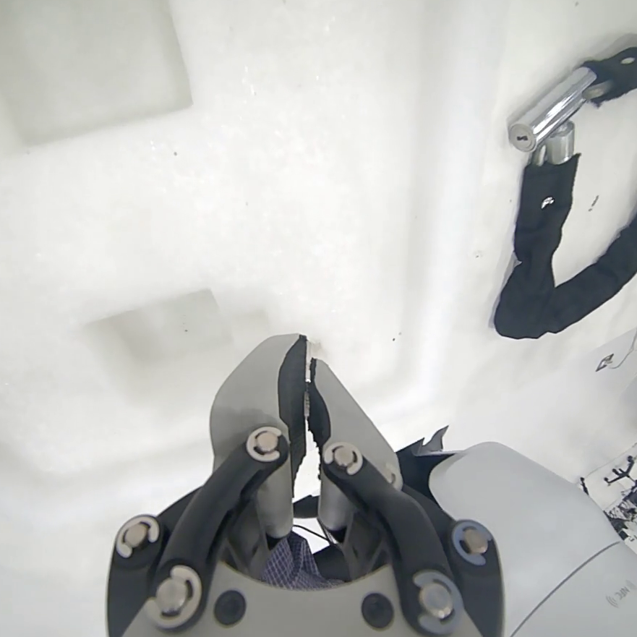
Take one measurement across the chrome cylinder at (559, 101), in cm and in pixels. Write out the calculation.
Physical span ~ 5.3 cm
Edge pixels: (513, 145), (592, 71)
Span in the image = sqrt((592 - 513)**2 + (145 - 71)**2) = 108 px
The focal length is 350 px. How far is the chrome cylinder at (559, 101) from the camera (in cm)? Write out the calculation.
Depth = focal length * physical span / span in the image = 350 * 5.3 / 108 = 17.2 cm
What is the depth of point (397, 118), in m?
0.15
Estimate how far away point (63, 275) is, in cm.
13.3
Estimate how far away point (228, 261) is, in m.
0.16
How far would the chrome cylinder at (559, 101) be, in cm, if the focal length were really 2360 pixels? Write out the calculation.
Depth = focal length * physical span / span in the image = 2360 * 5.3 / 108 = 115.8 cm
